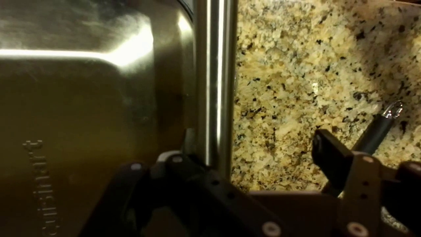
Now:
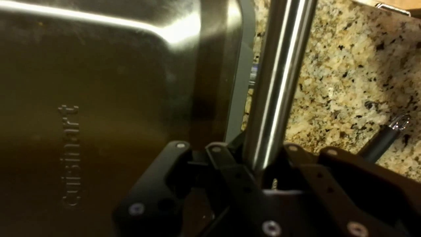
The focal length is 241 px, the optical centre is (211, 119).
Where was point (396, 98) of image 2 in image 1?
[386, 85]
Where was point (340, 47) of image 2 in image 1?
[319, 41]
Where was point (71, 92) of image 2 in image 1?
[32, 128]
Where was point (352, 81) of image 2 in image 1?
[336, 74]
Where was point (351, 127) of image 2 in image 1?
[343, 121]
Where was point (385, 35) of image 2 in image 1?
[363, 23]
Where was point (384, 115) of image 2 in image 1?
[375, 104]
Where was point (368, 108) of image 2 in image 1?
[357, 99]
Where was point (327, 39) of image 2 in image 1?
[303, 35]
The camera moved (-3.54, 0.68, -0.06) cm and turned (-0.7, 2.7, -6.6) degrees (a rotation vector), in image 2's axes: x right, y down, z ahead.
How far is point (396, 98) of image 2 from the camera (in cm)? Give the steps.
In image 1: (386, 85)
Lens distortion: small
Corrected for the turn = (386, 85) rotated by (0.7, -2.7, 6.6) degrees = (372, 102)
Shift in x = 372 − 396 = -24 px
Pixels from centre = 372 − 211 = 161 px
Depth = (focal length × move right − pixels from centre × move ahead) ÷ shift = (241 × (-3.54) − 161 × (-0.06)) ÷ (-24) = (-853.14 − (-9.66)) ÷ (-24) = -843.48 ÷ (-24) = 35.1 cm
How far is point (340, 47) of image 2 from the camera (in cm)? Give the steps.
In image 1: (319, 41)
Lens distortion: small
Corrected for the turn = (319, 41) rotated by (0.7, -2.7, 6.6) degrees = (314, 51)
Shift in x = 314 − 340 = -26 px
Pixels from centre = 314 − 211 = 103 px
Depth = (focal length × move right − pixels from centre × move ahead) ÷ shift = (241 × (-3.54) − 103 × (-0.06)) ÷ (-26) = (-853.14 − (-6.18)) ÷ (-26) = -846.96 ÷ (-26) = 32.6 cm
